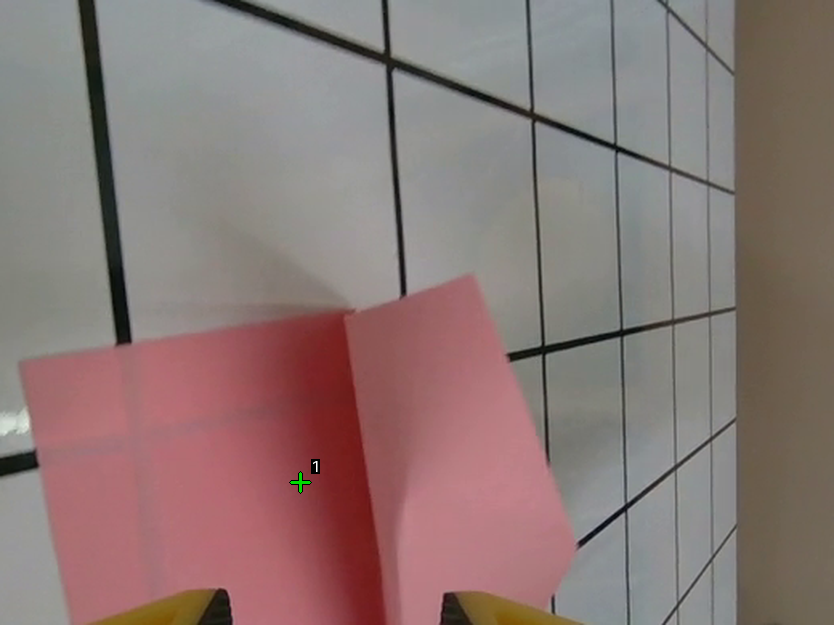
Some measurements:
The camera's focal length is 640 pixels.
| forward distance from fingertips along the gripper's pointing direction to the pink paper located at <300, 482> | 7.5 cm |
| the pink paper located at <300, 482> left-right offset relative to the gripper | left: 0.9 cm |
